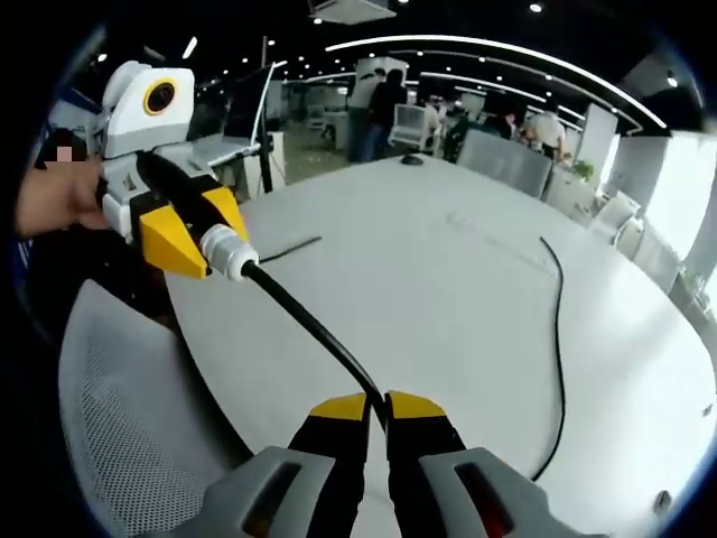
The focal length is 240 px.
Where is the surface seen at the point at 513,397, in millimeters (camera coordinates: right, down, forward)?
(178, 147, 226)

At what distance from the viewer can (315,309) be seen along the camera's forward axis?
0.319 m

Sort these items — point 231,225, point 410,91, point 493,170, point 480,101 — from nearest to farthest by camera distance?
point 231,225
point 493,170
point 410,91
point 480,101

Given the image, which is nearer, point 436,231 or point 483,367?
point 483,367

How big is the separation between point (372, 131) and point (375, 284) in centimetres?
310.3

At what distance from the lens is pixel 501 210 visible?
25.51 inches

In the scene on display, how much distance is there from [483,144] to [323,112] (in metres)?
4.193

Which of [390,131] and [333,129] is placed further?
[333,129]

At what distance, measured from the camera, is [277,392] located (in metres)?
0.226

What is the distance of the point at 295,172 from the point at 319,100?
227.5cm

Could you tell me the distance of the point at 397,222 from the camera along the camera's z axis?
0.515m

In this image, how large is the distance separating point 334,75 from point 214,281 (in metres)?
5.208

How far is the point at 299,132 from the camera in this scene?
158.29 inches

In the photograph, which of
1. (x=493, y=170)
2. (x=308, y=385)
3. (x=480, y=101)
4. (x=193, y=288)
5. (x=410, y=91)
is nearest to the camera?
(x=308, y=385)

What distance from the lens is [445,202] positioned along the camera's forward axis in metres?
0.630

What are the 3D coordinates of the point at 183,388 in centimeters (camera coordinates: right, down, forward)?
(-24.0, 14.2, 21.1)

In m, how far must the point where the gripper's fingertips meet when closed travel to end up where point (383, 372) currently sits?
0.139

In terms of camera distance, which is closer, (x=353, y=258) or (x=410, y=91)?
(x=353, y=258)

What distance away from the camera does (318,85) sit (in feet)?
11.919

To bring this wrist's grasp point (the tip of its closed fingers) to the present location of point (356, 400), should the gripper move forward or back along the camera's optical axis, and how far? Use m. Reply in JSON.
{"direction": "back", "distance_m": 0.033}

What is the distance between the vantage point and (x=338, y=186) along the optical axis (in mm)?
661

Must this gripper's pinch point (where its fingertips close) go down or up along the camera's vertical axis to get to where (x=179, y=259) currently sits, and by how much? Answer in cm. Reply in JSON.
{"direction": "up", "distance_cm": 7.1}

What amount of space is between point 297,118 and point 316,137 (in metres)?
0.797

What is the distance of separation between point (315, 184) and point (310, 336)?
533 millimetres

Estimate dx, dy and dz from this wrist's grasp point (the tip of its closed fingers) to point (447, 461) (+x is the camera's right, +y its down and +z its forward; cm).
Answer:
(1.8, -1.1, -7.7)

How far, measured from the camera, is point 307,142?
399.9 cm

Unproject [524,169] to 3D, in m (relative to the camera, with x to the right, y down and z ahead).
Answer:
(0.711, -0.493, 0.829)
